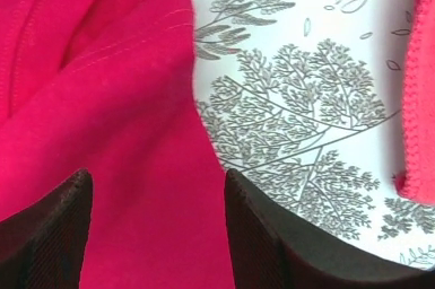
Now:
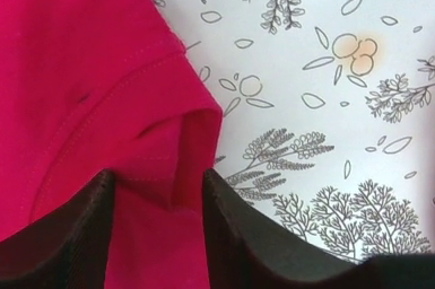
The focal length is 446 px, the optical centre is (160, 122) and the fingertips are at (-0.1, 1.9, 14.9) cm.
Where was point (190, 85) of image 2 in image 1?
out of view
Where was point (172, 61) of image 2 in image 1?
out of view
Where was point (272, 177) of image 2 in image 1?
[237, 32]
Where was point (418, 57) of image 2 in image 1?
out of view
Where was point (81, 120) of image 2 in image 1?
out of view
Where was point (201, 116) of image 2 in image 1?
out of view
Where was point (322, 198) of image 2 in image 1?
[283, 55]
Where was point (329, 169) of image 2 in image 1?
[290, 26]
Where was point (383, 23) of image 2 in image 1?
out of view
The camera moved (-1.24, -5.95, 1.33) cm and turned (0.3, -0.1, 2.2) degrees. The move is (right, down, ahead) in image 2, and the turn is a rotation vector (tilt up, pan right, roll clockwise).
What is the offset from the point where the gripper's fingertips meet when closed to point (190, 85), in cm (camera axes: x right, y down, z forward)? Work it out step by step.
Same point in image 1: out of view, so can't triangulate
Depth ≈ 15.2 cm
Right of the camera = (x - centre x) · depth / focal length = (190 - 160) · 15.2 / 446 = 1.0 cm
Down from the camera = (y - centre y) · depth / focal length = (85 - 122) · 15.2 / 446 = -1.3 cm
Offset = (right, down, depth) - fingertips = (1.0, -1.3, 15.2) - (-0.1, 1.9, 14.9) = (1.1, -3.2, 0.3) cm
Between the fingers? no
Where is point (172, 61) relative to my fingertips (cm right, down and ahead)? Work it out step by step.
Same point in image 1: out of view, so can't triangulate
Depth ≈ 15.1 cm
Right of the camera = (x - centre x) · depth / focal length = (172 - 160) · 15.1 / 446 = 0.4 cm
Down from the camera = (y - centre y) · depth / focal length = (61 - 122) · 15.1 / 446 = -2.1 cm
Offset = (right, down, depth) - fingertips = (0.4, -2.1, 15.1) - (-0.1, 1.9, 14.9) = (0.5, -4.0, 0.2) cm
Between the fingers? no
